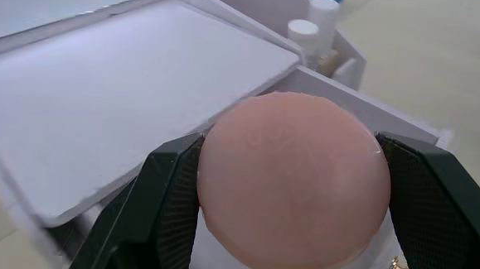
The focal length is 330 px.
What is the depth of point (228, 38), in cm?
22.0
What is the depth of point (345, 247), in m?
0.08
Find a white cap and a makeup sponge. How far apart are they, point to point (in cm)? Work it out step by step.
White cap: at (303, 31), depth ≈ 24.7 cm
Makeup sponge: at (293, 186), depth ≈ 8.3 cm
Difference across the image ≈ 8.3 cm
Depth difference = 24.7 - 8.3 = 16.4 cm
Total distance = √(difference across the image² + depth difference²) = √(8.3² + 16.4²) = 18.4 cm
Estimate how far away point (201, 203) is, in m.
0.09
